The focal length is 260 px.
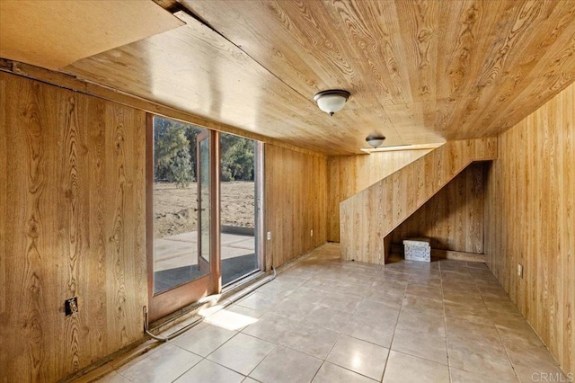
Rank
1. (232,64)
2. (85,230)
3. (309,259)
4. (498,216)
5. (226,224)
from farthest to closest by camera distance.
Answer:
(226,224)
(309,259)
(498,216)
(85,230)
(232,64)

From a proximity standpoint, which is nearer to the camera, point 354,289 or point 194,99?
point 194,99

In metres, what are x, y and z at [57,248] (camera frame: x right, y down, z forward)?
(-1.54, 0.38, 1.72)

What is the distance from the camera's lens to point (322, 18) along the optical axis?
115cm

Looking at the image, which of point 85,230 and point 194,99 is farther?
point 194,99

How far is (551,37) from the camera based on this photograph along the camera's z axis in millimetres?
1280

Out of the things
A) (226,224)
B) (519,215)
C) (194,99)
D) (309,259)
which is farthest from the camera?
(226,224)

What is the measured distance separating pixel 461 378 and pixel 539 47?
211cm

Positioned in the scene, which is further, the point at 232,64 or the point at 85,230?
the point at 85,230

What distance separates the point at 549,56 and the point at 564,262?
1.46 m

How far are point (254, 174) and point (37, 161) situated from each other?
2.59 metres

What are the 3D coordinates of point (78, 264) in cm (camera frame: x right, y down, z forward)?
(-148, 52, 183)

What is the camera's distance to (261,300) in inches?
119

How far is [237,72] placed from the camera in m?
1.70

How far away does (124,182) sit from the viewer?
210cm

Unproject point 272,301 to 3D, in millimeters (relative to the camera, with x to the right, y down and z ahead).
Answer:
(-172, 1280, 2986)

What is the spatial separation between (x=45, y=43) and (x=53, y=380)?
6.74 feet

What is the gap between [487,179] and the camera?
416 centimetres

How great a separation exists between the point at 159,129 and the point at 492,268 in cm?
489

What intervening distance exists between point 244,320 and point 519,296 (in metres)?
2.89

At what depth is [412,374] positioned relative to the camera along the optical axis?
5.97ft

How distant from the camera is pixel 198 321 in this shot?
254 cm

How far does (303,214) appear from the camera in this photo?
5062 millimetres
